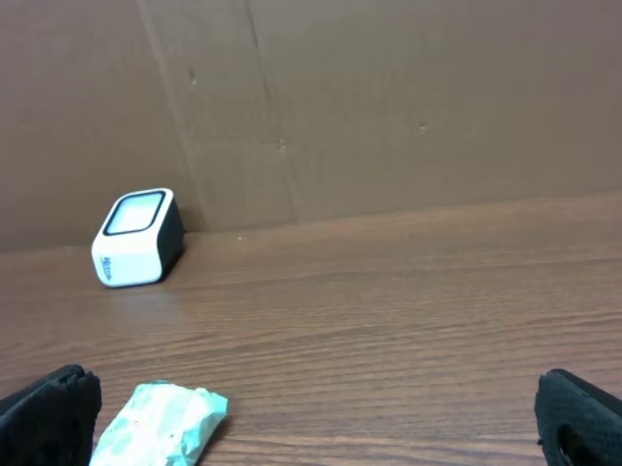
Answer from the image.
Which sits in front relative to the camera, point [166, 250] or point [492, 440]?
point [492, 440]
how about point [242, 90], is it farther than 50 inches from the camera
Yes or no?
no
what is distance of point [248, 41] to the camera
Use inches.
~22.4 inches
Measure point [320, 63] to point [248, 41], straight line. Use inches.
~3.8 inches
